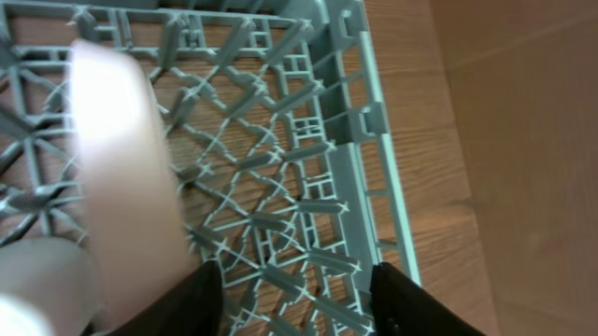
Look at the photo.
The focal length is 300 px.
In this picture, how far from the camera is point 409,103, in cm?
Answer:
about 43.5 cm
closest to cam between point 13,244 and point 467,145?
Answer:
point 13,244
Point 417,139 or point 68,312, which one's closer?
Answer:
point 68,312
